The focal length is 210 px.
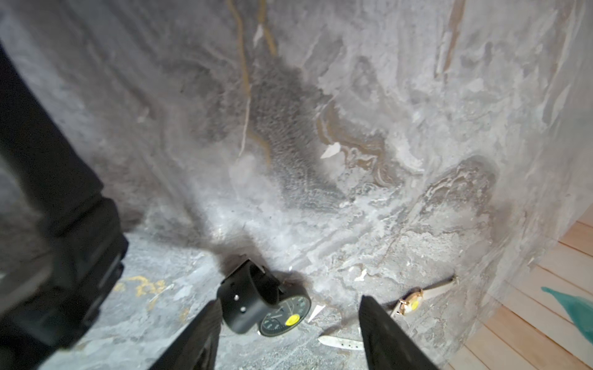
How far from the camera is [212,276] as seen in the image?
118mm

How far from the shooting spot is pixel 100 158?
3.03 inches

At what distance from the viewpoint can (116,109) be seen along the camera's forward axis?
73 millimetres

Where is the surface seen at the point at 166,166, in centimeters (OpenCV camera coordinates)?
(-5.2, -0.9, 8.7)

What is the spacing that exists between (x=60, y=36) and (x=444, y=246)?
296 millimetres

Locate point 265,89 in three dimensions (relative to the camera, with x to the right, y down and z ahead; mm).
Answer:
(-11, -40, 90)

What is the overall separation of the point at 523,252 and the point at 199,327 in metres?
0.502

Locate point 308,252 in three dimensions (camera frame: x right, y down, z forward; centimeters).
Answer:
(1.2, 4.0, 14.1)

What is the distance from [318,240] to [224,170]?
7.8cm

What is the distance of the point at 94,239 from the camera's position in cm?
6.3

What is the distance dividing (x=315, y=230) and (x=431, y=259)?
16.4 centimetres

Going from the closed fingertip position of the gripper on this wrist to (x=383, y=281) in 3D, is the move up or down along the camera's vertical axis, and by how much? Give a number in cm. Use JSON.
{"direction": "down", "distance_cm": 3.2}

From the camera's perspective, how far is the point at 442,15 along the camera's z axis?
0.108 m

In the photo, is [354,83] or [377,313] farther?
[354,83]

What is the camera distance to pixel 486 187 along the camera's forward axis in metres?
0.202

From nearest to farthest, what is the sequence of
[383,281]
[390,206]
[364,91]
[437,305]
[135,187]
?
[135,187] → [364,91] → [390,206] → [383,281] → [437,305]

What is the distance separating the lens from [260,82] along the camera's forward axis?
8.8 centimetres

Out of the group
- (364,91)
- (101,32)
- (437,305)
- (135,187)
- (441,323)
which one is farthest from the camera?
(441,323)

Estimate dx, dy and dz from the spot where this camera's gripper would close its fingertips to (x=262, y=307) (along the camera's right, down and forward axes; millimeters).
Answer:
(-14, 5, 8)

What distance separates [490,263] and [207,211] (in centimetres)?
39.9

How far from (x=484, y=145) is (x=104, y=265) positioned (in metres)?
0.249

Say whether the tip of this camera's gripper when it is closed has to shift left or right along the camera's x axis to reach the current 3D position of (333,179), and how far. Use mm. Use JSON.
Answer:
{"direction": "right", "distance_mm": 25}

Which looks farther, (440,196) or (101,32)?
(440,196)

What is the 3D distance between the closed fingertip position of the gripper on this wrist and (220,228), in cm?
5.0

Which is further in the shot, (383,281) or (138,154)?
(383,281)

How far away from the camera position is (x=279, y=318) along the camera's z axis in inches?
5.42

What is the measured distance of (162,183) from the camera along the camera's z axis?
89mm
